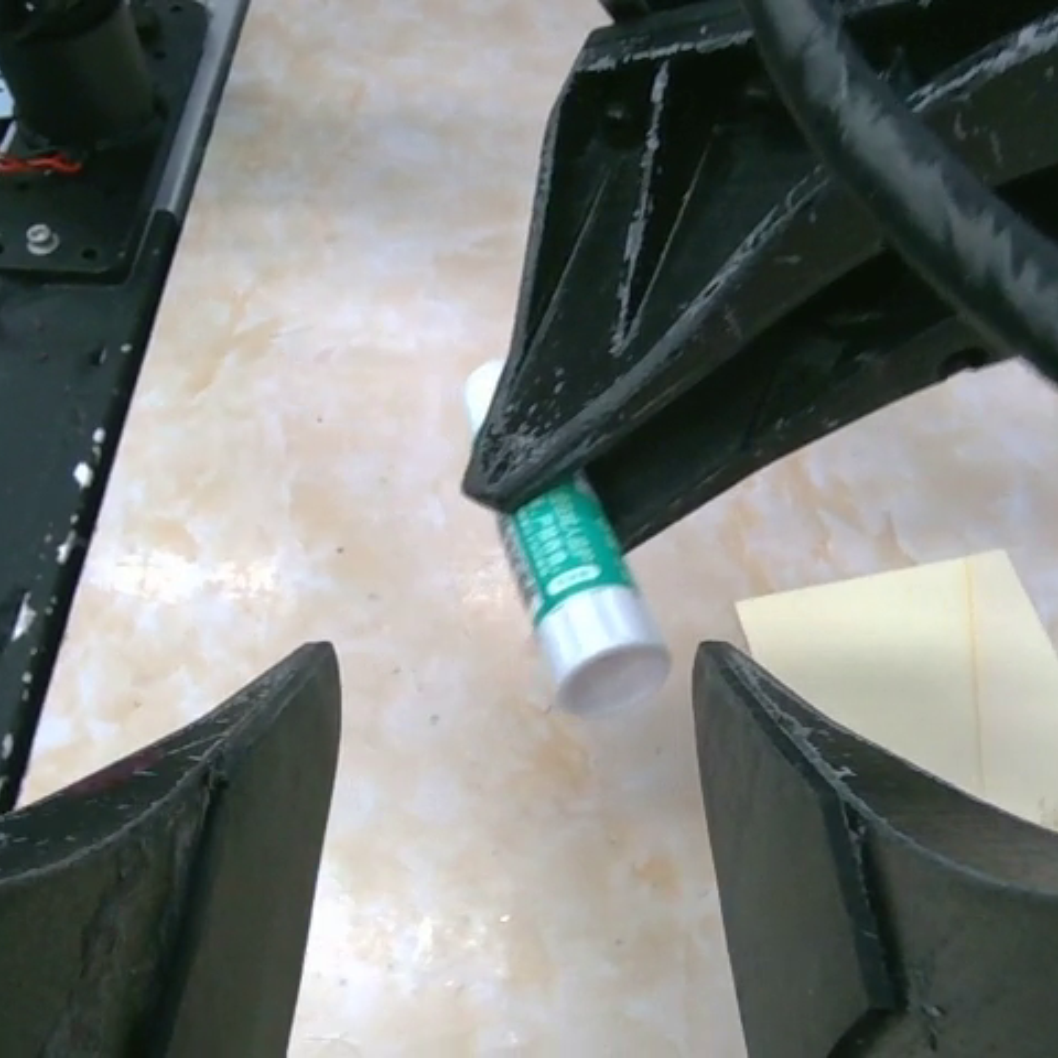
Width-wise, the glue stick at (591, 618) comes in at 18 mm.
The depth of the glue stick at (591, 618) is 150 mm.
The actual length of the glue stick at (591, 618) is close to 38 mm.
